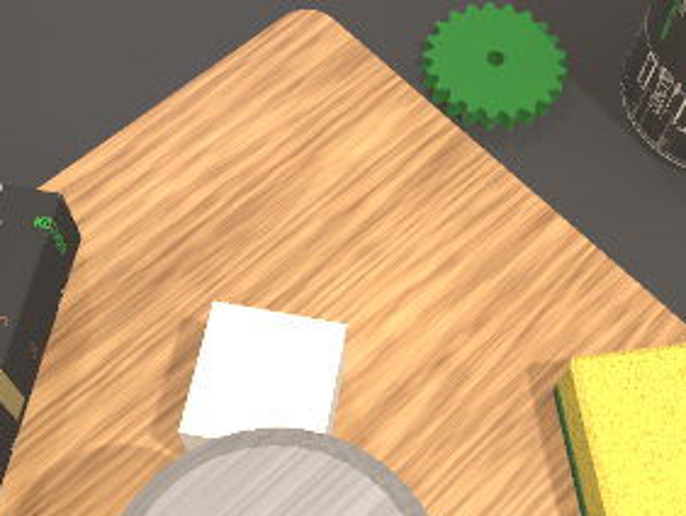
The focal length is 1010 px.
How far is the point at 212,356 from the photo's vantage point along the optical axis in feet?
0.870

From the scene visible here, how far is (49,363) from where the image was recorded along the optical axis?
30.1 cm

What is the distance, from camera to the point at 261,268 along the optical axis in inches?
12.43

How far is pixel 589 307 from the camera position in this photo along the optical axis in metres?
0.312

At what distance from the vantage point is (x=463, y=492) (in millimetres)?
287

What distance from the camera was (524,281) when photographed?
12.42 inches

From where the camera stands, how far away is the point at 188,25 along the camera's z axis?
35.7 cm

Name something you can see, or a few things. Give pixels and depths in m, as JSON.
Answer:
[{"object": "gear", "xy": [495, 66], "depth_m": 0.342}, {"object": "cube", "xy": [263, 373], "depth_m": 0.263}, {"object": "sponge", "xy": [677, 505], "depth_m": 0.260}]

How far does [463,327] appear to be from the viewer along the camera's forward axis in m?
0.309

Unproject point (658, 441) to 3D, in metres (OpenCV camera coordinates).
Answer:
(0.083, 0.048, 0.267)

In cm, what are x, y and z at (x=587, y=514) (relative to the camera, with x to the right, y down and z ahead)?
(6.7, 7.0, 28.0)
